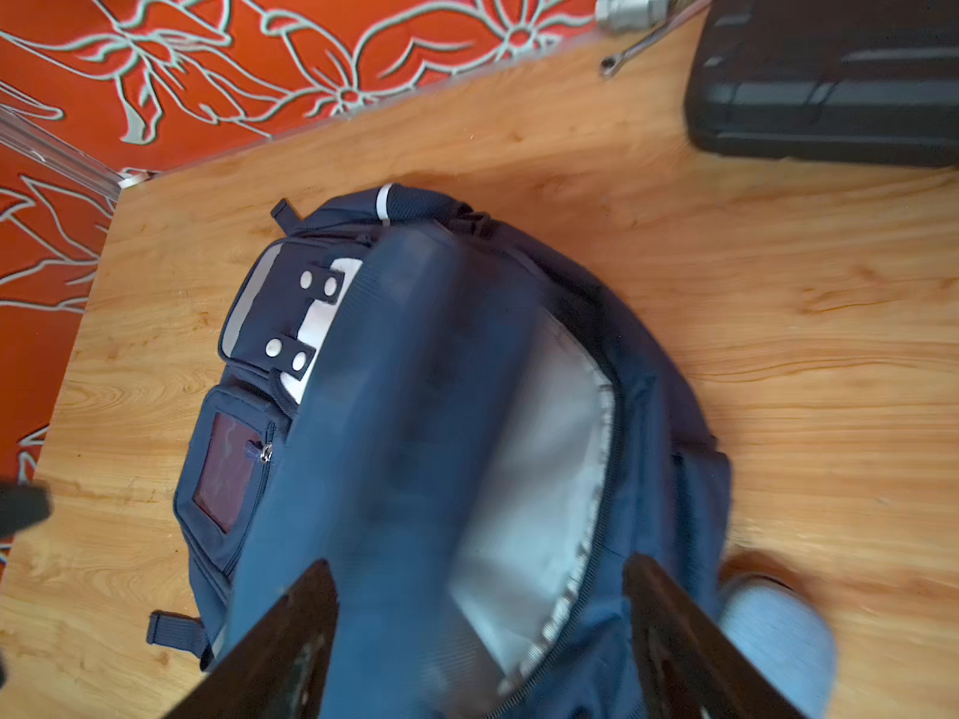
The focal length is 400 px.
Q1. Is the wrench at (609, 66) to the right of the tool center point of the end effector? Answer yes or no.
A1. Yes.

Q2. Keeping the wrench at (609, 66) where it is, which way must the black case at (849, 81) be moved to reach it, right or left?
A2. left

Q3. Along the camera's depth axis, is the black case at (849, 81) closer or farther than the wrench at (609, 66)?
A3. closer

